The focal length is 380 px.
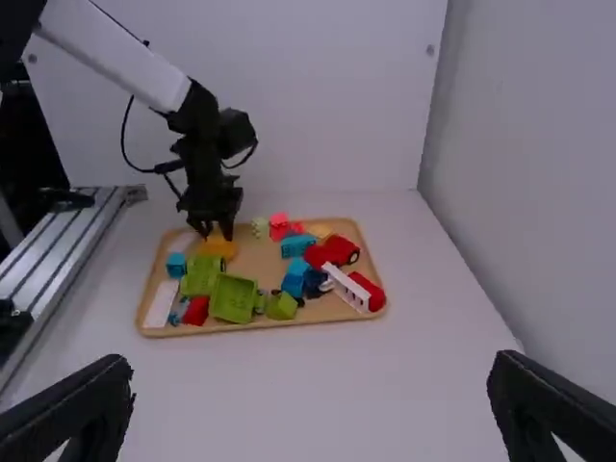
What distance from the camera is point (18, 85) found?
1473 mm

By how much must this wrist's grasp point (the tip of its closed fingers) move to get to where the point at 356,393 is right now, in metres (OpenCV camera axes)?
(0.058, 0.162, 0.374)

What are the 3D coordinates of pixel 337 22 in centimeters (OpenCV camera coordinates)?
(5.2, -39.6, 69.8)

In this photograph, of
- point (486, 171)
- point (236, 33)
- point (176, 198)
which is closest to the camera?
point (486, 171)

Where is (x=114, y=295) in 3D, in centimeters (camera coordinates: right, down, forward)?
(-31.6, 9.6, 60.7)

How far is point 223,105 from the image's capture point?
76.2 cm

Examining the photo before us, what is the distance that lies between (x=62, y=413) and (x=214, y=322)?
1.651ft

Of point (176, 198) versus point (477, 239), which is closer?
point (477, 239)

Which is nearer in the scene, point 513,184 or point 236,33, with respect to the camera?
point 513,184

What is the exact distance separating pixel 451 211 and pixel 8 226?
125.2 cm

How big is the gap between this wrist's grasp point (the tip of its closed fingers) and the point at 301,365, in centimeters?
42.9

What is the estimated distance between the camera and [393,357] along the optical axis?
20.18 inches

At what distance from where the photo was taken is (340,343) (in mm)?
532

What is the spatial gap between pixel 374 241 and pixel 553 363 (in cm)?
34.6

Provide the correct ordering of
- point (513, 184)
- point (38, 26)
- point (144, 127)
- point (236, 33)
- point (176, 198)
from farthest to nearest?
point (176, 198), point (144, 127), point (236, 33), point (513, 184), point (38, 26)

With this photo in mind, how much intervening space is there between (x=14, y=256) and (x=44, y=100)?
1.027 feet

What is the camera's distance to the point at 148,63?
450 mm

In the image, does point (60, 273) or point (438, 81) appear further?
point (438, 81)

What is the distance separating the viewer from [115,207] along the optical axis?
78.4cm

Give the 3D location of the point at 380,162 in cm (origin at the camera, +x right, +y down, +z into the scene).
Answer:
(16.4, -16.8, 86.6)

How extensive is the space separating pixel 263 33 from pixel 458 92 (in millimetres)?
392

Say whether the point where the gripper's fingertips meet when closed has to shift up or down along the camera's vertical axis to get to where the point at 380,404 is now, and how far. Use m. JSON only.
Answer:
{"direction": "down", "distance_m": 0.170}

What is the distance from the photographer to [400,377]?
1.595 ft

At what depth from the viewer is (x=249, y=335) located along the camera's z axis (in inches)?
21.34

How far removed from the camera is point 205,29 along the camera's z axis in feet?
2.244

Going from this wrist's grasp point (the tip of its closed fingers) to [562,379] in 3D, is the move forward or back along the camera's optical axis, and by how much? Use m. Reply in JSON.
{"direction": "back", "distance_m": 0.021}
